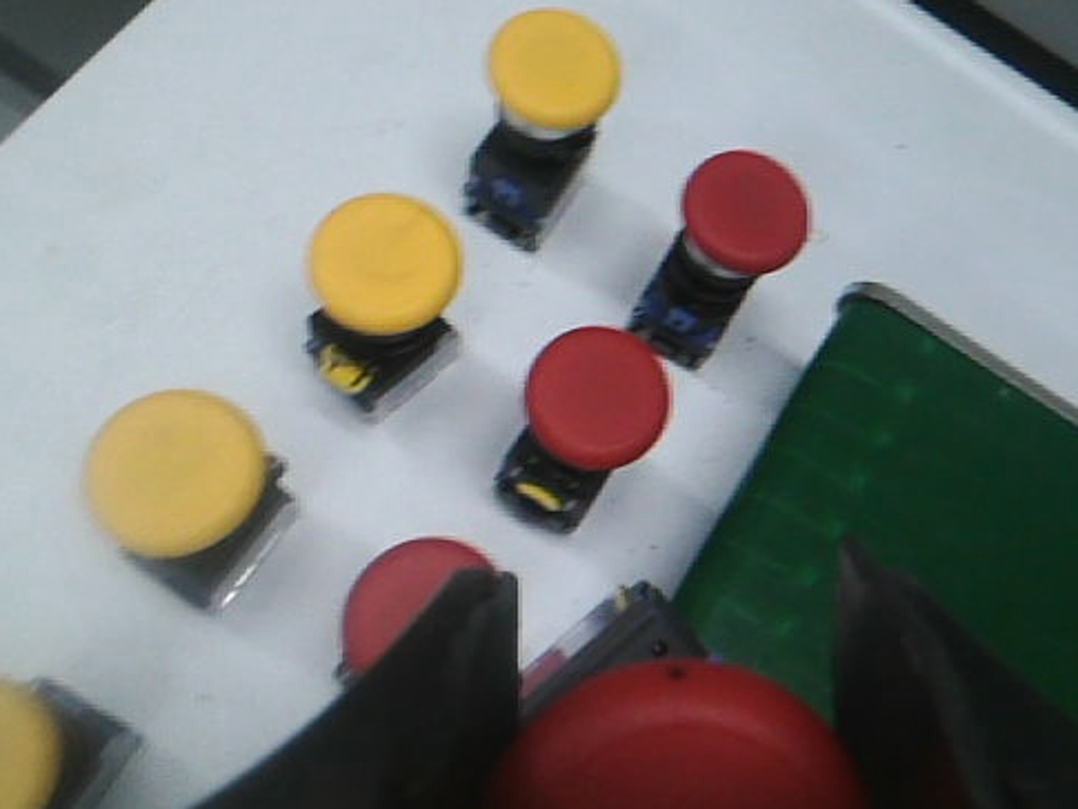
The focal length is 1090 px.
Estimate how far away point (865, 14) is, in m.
0.435
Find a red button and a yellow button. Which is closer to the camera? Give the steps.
Red button: at (596, 385), depth ≈ 27.8 cm
Yellow button: at (176, 474), depth ≈ 24.9 cm
Comparison: 24.9 < 27.8
Closer: yellow button
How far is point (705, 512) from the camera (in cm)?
35.2
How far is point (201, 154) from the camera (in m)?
0.353
